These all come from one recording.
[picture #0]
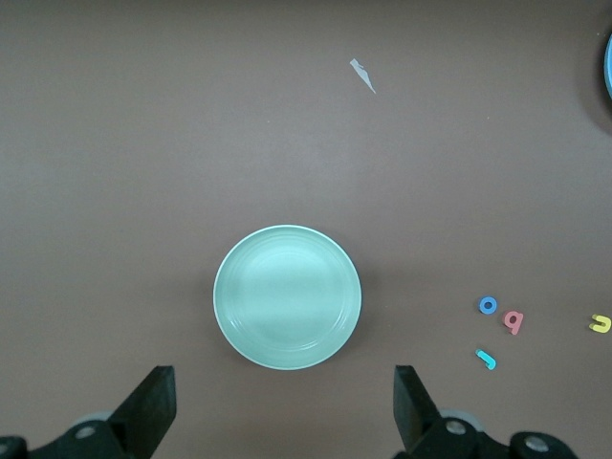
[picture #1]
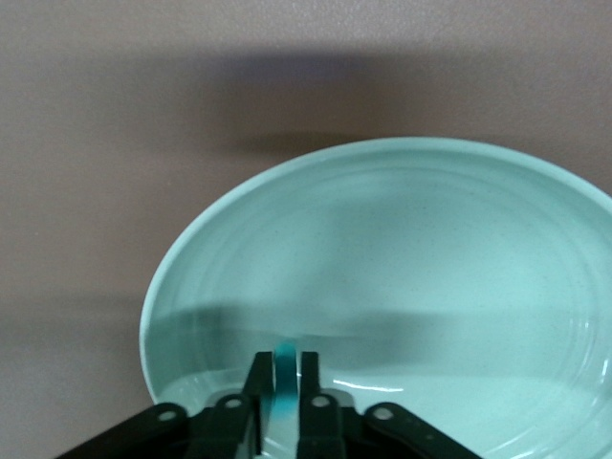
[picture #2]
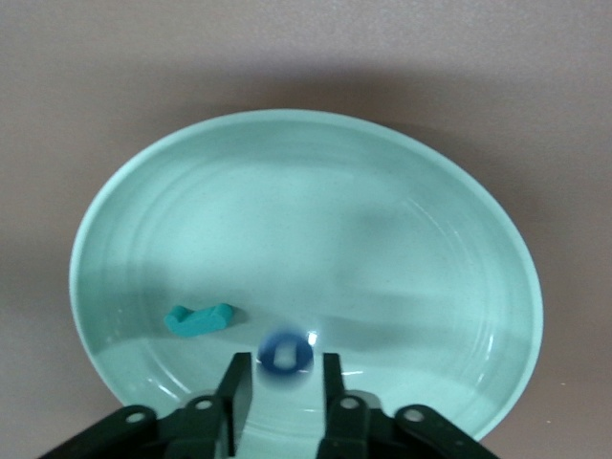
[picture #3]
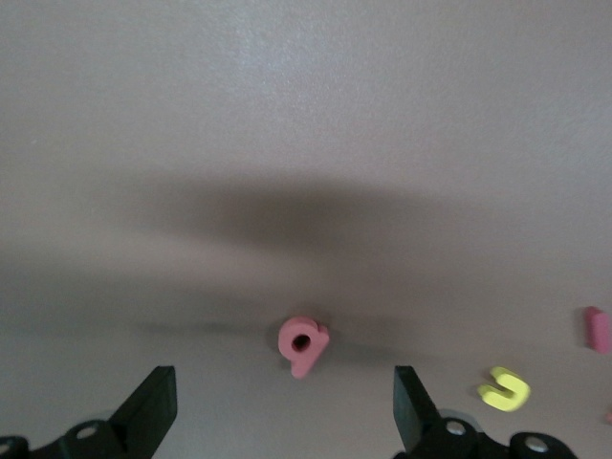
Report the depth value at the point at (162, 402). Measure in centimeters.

approx. 13.5 cm

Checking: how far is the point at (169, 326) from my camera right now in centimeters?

approx. 20.3 cm

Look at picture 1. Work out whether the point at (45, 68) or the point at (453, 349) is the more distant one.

the point at (453, 349)

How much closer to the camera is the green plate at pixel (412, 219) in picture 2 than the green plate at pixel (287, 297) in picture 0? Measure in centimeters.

36.6 cm

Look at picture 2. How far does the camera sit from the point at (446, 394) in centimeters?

approx. 18.0 cm

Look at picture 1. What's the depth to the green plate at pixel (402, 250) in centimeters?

approx. 14.1 cm

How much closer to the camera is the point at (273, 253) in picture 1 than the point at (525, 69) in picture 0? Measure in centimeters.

35.5 cm

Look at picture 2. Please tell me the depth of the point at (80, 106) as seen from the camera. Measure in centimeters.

approx. 14.8 cm

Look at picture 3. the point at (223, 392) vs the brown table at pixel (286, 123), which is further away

the point at (223, 392)

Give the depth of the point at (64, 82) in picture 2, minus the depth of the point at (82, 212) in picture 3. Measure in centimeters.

-3.9 cm

